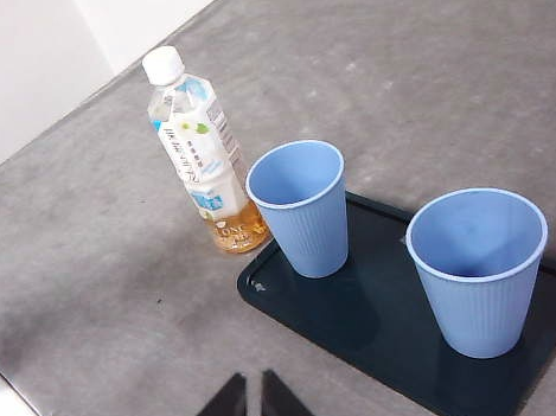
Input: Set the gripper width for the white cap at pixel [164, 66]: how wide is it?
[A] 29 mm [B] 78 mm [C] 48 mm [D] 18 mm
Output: [A]
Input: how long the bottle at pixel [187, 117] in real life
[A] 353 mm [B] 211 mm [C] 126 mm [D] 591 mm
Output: [B]
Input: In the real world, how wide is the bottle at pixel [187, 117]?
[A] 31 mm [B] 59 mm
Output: [B]
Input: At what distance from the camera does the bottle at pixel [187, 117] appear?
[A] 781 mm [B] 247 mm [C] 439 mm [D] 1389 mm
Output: [C]
